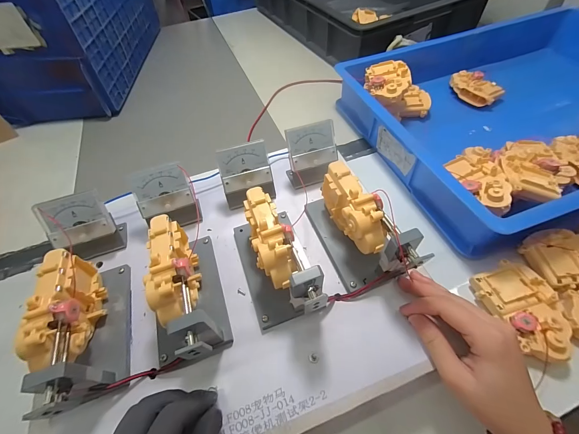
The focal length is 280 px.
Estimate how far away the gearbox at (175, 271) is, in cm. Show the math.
Endpoints: (176, 221), (165, 328)
Real size ≈ 10.6 cm
Size in pixels = √((176 − 165)² + (328 − 221)²) = 108 px
Distance = focal length × real size / size in pixels = 280 × 10.6 / 108 = 27.5 cm
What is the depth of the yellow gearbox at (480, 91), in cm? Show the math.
Endpoints: (453, 73), (493, 104)
Real size ≈ 10.4 cm
Size in pixels = √((493 − 453)² + (104 − 73)²) = 51 px
Distance = focal length × real size / size in pixels = 280 × 10.4 / 51 = 57.1 cm
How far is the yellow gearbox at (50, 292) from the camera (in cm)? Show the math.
Endpoints: (72, 253), (30, 372)
Real size ≈ 11.4 cm
Size in pixels = √((72 − 30)² + (372 − 253)²) = 126 px
Distance = focal length × real size / size in pixels = 280 × 11.4 / 126 = 25.3 cm
